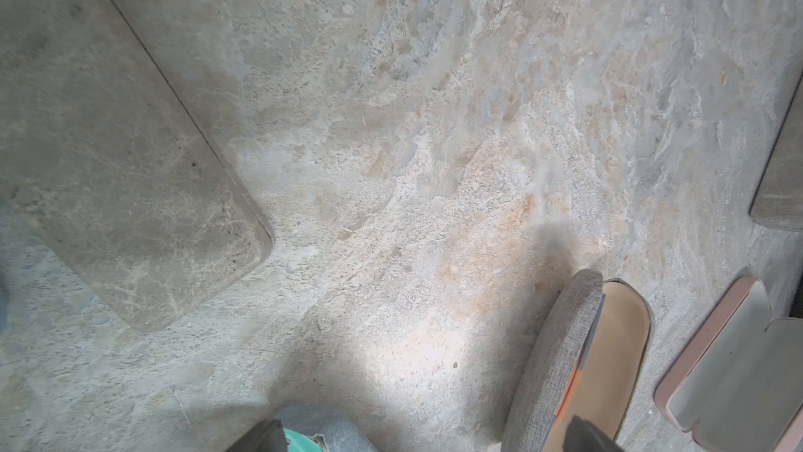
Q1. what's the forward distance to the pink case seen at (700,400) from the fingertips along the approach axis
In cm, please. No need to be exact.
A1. 17 cm.

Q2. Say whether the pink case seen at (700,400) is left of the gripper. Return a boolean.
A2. False

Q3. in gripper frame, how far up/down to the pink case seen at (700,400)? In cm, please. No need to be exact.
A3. Down: 20 cm.

